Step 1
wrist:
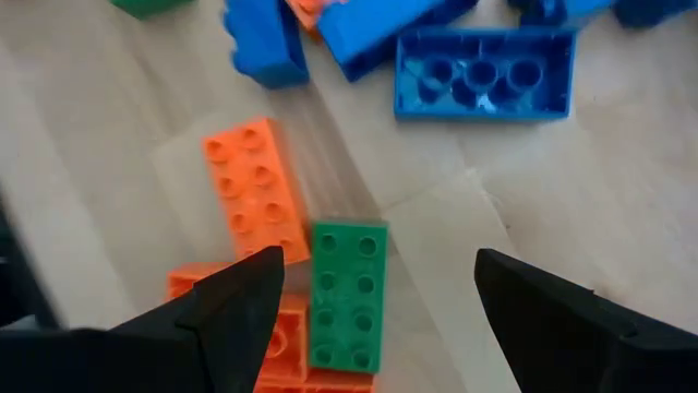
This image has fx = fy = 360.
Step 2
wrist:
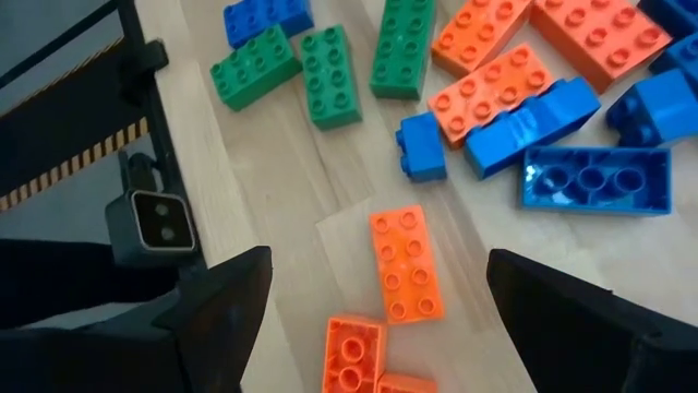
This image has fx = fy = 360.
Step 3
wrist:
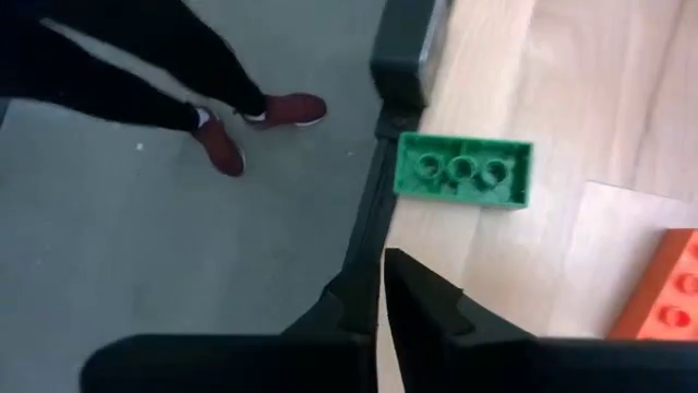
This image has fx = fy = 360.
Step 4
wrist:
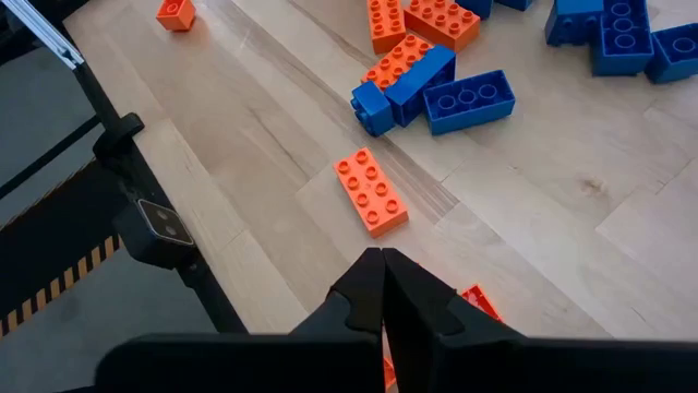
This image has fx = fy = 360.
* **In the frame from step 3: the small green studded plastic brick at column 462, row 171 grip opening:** 3.2 centimetres
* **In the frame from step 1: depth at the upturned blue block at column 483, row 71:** 13.4 centimetres
